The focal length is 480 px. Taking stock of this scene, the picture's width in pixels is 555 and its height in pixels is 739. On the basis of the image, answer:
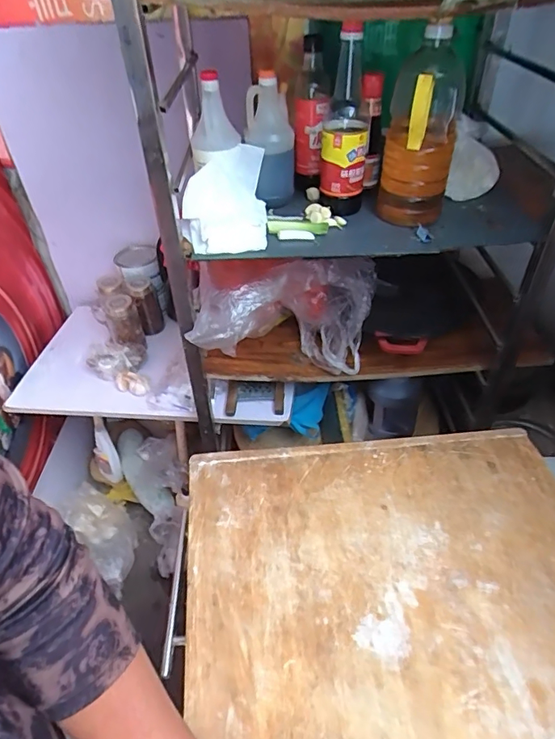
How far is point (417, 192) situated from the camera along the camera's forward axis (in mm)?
755

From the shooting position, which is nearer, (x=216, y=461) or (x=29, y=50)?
(x=216, y=461)

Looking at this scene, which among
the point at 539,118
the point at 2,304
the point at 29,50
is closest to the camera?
the point at 539,118

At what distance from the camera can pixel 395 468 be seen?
64.4 centimetres

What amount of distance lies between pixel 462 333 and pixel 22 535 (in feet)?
3.131

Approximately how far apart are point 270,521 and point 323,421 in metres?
0.649

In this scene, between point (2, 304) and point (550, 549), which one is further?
point (2, 304)

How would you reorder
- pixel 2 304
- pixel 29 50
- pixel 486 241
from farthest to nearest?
pixel 2 304 > pixel 29 50 > pixel 486 241

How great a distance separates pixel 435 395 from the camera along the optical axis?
1254mm

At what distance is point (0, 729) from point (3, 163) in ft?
4.154

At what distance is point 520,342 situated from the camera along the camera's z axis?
3.601 feet

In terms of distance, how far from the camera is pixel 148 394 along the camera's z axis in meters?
1.120

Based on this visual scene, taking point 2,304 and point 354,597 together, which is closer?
point 354,597

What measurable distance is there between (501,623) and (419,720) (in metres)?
0.132

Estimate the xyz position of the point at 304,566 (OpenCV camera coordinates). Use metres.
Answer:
(0.030, 0.226, 0.545)

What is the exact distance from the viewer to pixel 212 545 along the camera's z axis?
1.842 ft

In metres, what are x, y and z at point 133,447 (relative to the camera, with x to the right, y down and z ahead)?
(-0.418, 0.228, 1.385)

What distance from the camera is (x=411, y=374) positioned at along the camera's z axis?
3.401 feet

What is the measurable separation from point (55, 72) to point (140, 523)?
3.789 ft

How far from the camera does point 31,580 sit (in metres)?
0.321

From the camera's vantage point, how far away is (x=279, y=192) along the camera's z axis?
2.776 ft

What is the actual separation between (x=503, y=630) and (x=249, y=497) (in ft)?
1.025

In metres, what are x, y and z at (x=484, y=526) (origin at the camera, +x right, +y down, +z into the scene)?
(0.250, 0.191, 0.579)
